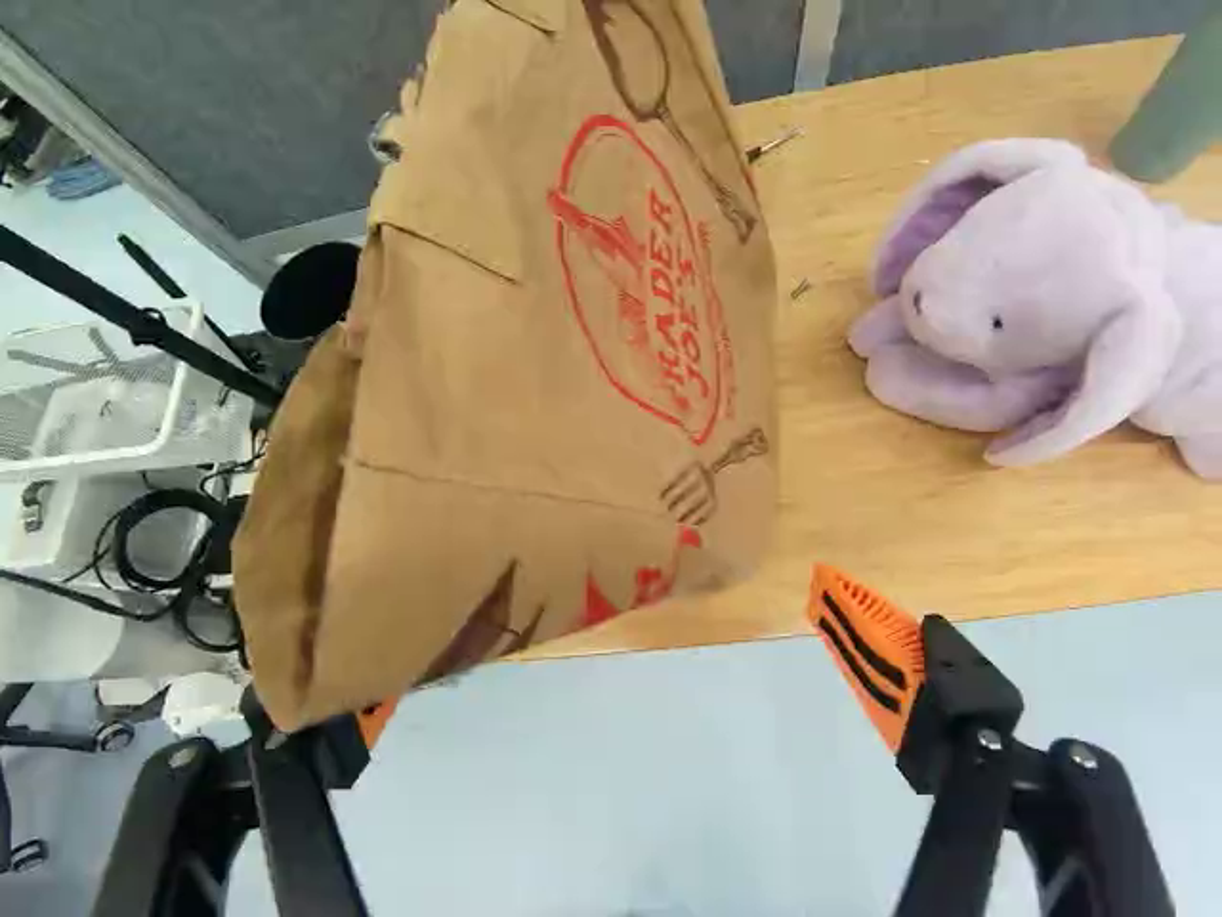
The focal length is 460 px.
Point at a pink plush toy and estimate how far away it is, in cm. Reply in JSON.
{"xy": [1051, 310], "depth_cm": 24.2}
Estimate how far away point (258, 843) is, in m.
1.037
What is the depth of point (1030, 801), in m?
0.101
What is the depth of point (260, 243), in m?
0.697
